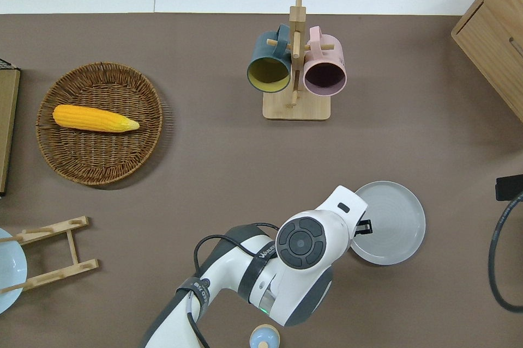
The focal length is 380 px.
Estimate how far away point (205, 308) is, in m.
0.521
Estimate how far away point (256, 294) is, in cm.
54.8
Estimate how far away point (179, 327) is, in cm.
44.7
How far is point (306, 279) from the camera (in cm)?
51.9
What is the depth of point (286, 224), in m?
0.521
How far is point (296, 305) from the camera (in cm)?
53.1
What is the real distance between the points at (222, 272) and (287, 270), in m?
0.103
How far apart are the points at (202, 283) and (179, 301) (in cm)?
3.9
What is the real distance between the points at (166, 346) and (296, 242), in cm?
19.2
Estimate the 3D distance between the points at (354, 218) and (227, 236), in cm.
20.9
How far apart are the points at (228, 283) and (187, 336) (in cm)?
13.0
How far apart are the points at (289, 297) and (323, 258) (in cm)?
7.7
